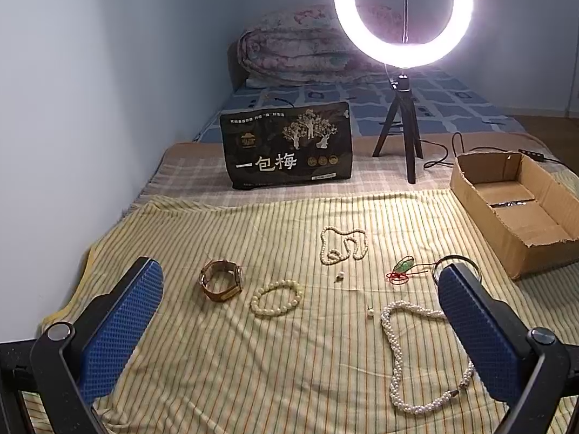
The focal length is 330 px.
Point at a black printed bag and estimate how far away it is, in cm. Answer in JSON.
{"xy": [288, 146], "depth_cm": 61.6}
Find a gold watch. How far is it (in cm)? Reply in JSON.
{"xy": [221, 279], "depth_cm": 42.5}
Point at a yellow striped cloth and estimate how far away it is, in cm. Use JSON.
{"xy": [296, 411], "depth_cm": 26.1}
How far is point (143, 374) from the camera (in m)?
0.29
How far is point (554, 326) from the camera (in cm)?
28.3
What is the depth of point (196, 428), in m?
0.24
